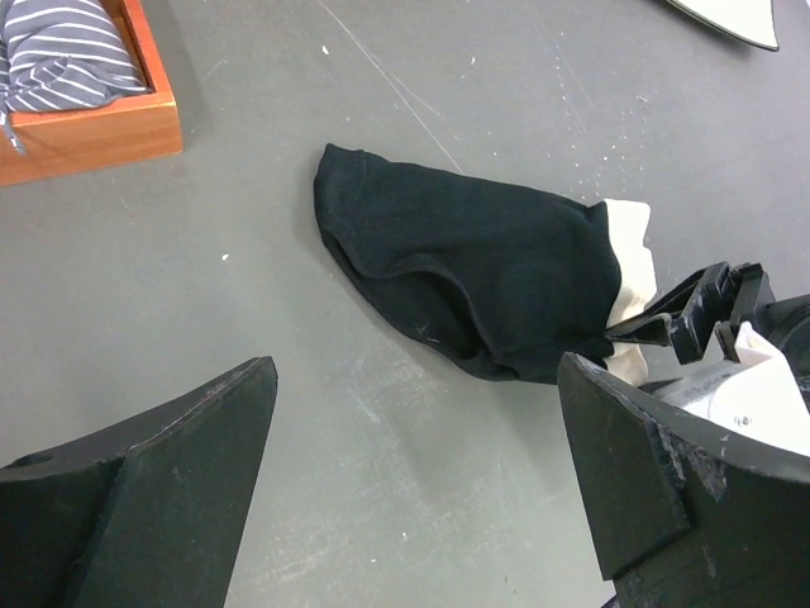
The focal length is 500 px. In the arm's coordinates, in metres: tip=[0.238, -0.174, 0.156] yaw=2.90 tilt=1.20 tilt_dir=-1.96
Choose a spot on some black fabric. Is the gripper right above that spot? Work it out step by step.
Black fabric: at (499, 275)
Where the gripper would land: (331, 409)
Gap right in the picture ≈ 0.101 m
Gap up in the picture ≈ 0.087 m
Picture right, in the arm's axes = (cos(yaw), sin(yaw)) = (cos(2.90), sin(2.90)) = (-0.971, 0.239)
Picture up, in the arm's axes = (-sin(yaw), cos(yaw)) = (-0.239, -0.971)
Move = gap right × picture right + gap up × picture up = 0.101 × (-0.971, 0.239) + 0.087 × (-0.239, -0.971) = (-0.119, -0.060) m
Goal = tip + move = (0.238, -0.174) + (-0.119, -0.060) = (0.119, -0.234) m
Length of the move = √((-0.119)² + (-0.060)²) = 0.133 m
Lined up (within 0.02 m)? 0.133 ≥ 0.02, so no
